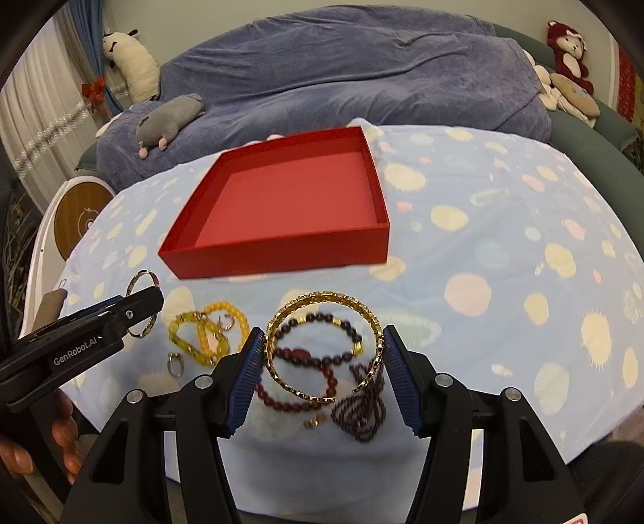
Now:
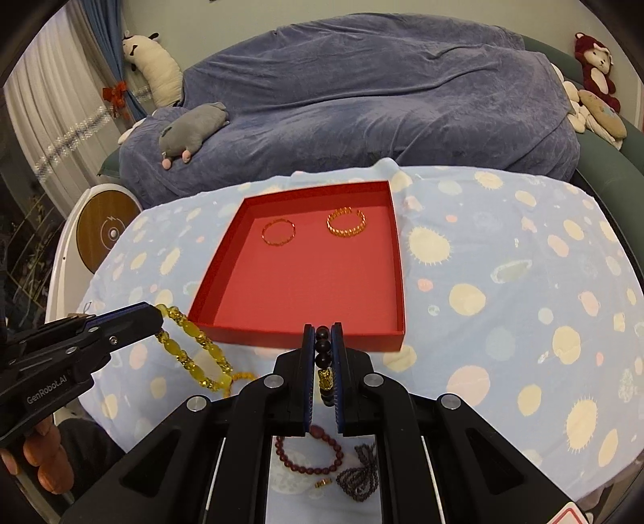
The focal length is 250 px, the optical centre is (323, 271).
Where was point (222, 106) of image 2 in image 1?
[198, 97]
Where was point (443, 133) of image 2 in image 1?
[414, 110]
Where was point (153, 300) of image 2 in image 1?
[127, 258]
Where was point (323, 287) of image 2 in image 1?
[300, 216]
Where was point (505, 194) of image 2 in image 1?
[476, 144]
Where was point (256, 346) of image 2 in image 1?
[231, 275]
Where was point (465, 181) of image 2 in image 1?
[436, 134]
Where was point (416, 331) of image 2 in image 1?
[401, 244]
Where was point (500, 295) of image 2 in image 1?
[482, 214]
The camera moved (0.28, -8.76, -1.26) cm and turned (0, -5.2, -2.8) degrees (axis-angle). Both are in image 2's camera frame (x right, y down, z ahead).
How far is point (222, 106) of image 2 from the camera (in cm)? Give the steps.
Match in image 1: (198, 97)
Lens distortion: too large to triangulate
Depth by eye ≈ 109.7 cm
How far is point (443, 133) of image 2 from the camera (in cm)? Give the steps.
Match in image 1: (414, 110)
Lens distortion: too large to triangulate
Depth by eye ≈ 71.0 cm
